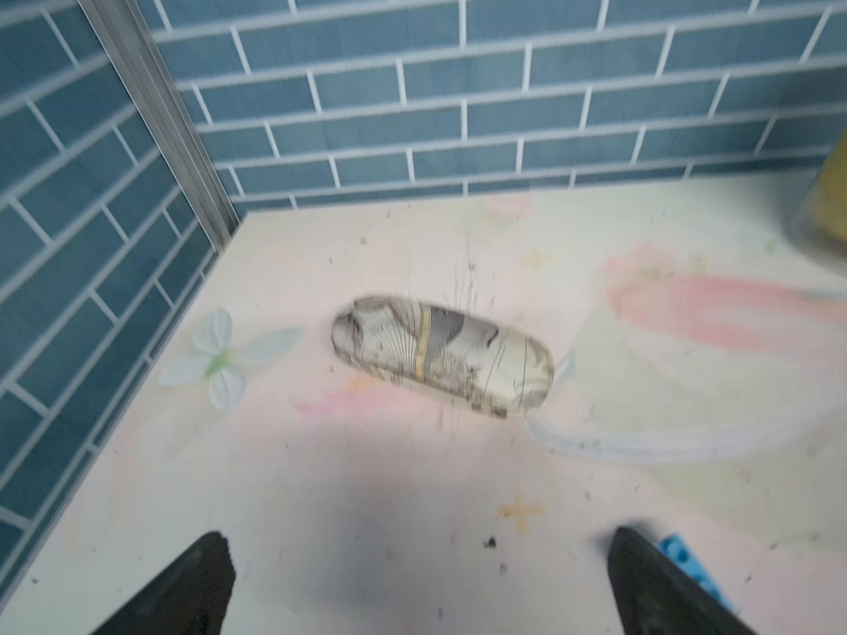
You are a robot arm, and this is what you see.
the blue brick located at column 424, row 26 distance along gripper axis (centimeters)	38.3
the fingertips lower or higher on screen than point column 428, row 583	higher
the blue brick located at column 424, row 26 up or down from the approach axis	up
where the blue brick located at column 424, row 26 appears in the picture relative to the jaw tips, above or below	above
